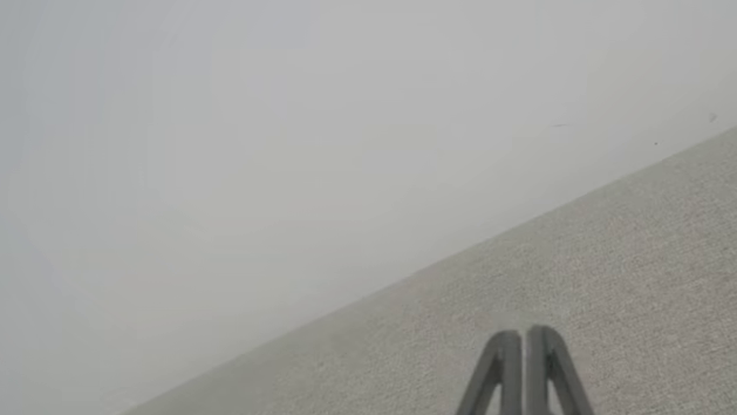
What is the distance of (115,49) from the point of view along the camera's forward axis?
689 millimetres

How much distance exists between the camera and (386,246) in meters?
0.73

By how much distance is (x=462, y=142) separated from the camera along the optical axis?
65.3cm

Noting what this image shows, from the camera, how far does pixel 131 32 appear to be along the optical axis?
0.68 meters

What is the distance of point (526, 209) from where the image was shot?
0.66m

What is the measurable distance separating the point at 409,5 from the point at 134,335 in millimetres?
574

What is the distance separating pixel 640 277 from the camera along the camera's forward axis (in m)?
0.30

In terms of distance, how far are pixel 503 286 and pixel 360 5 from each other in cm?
36.1

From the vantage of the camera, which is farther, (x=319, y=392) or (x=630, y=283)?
(x=319, y=392)

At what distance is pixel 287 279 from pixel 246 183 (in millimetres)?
132

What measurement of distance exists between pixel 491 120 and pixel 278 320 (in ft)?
1.26

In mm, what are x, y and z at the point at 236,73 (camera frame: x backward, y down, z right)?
(-674, -140, -134)

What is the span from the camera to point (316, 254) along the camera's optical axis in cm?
75.1

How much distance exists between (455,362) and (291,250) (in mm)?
446

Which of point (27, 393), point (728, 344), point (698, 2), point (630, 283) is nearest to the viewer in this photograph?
point (728, 344)

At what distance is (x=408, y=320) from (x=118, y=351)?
1.968 feet

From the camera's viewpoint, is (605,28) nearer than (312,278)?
Yes

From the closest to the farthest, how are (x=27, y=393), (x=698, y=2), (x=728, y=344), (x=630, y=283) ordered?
(x=728, y=344) < (x=630, y=283) < (x=698, y=2) < (x=27, y=393)

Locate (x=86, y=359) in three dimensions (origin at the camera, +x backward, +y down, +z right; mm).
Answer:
(-898, 212, -381)

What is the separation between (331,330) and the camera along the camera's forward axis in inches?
19.27

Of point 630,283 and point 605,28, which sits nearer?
point 630,283

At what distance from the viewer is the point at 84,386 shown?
92.2 centimetres

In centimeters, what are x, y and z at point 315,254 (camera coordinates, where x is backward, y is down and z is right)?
(-75.2, 6.0, -6.2)
